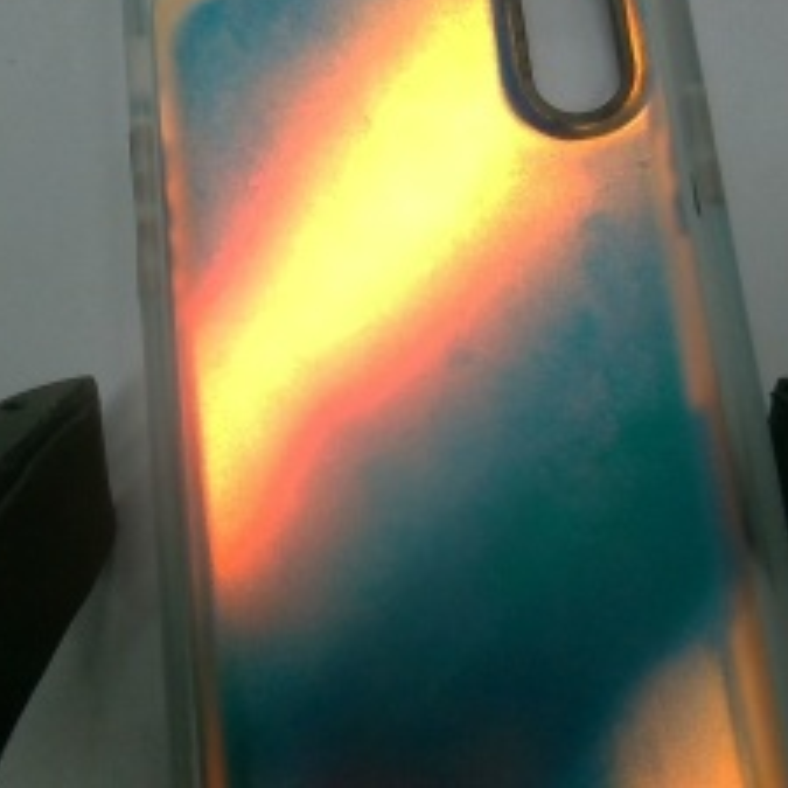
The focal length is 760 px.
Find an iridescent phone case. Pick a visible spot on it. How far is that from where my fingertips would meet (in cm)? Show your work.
Where the fingertips would meet: at (423, 418), depth ≈ 11.4 cm
Iridescent phone case: at (439, 383), depth ≈ 10.3 cm
Forward = object depth − fingertip depth = 10.3 − 11.4 = -1.1 cm
Right of the fingertips ≈ 0.1 cm
Down from the fingertips ≈ -0.5 cm
Distance = √(forward² + right² + down²) = √((-1.1)² + 0.1² + (-0.5)²) = 1.2 cm
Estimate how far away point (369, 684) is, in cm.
9.6
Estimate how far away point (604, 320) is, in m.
0.10
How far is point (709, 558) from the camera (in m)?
0.10
